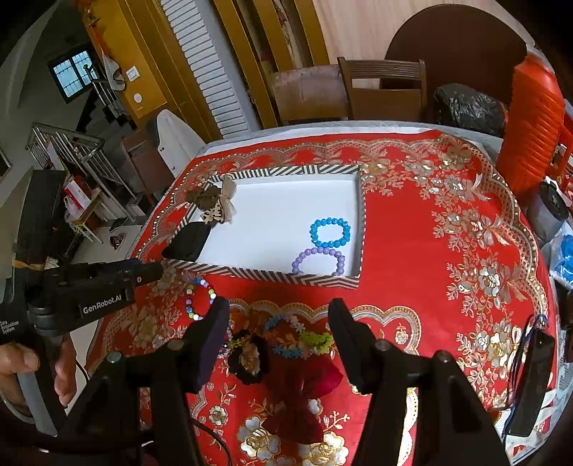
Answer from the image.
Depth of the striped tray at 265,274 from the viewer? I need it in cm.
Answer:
29
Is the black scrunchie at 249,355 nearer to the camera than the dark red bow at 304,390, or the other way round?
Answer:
dark red bow
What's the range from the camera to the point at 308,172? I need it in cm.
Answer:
41
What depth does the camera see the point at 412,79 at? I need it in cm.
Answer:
60
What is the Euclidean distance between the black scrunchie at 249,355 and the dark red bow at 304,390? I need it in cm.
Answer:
9
